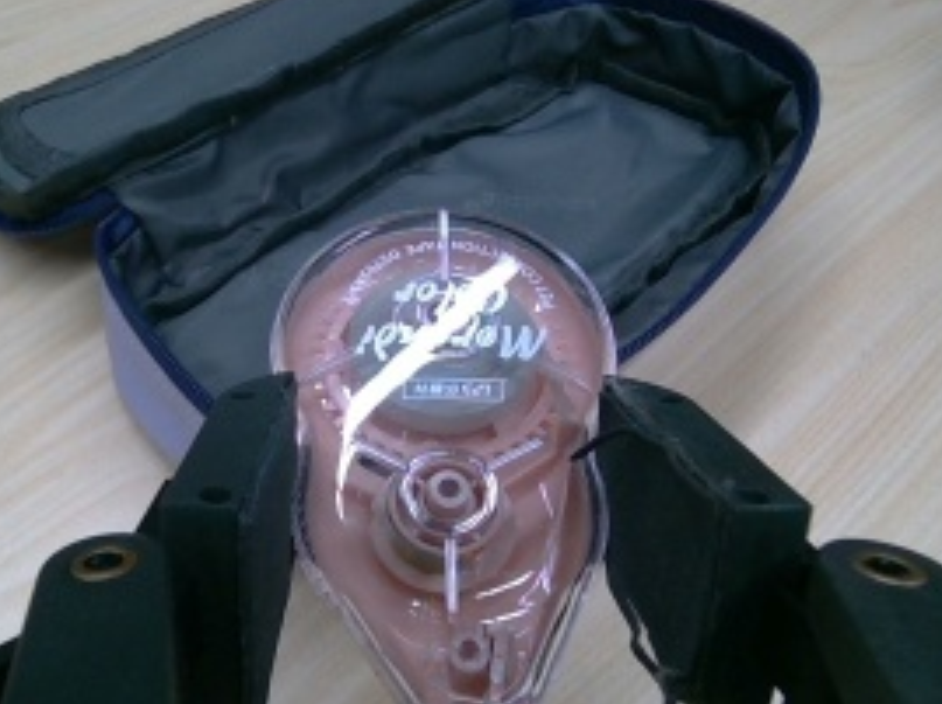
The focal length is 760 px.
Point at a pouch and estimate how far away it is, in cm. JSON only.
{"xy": [583, 110], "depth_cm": 27.6}
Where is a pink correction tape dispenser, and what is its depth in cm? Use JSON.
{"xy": [442, 344], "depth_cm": 10.6}
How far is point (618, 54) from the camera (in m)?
0.282
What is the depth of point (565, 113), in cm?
27.5
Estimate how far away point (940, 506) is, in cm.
19.6
